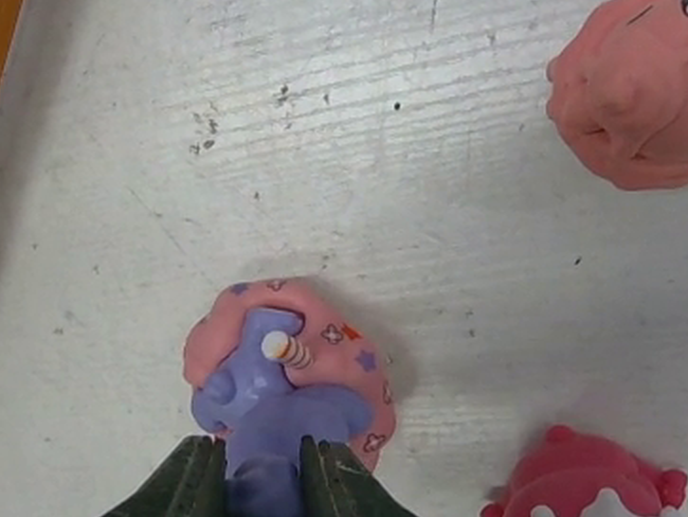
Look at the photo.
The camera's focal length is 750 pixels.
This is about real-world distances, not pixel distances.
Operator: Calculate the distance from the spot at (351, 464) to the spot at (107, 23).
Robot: It comes to 6.2 in.
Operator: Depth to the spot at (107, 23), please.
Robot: Somewhere near 8.5 in.
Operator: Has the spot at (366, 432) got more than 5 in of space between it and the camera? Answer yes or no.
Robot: yes
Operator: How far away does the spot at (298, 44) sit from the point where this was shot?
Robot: Approximately 8.1 in.
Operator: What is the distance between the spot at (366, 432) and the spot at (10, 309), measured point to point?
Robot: Around 5.3 in.
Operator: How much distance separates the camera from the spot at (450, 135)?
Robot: That's 7.9 in.
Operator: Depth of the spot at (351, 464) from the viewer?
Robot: Looks like 4.6 in.
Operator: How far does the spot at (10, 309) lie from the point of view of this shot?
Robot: Estimated at 9.4 in.
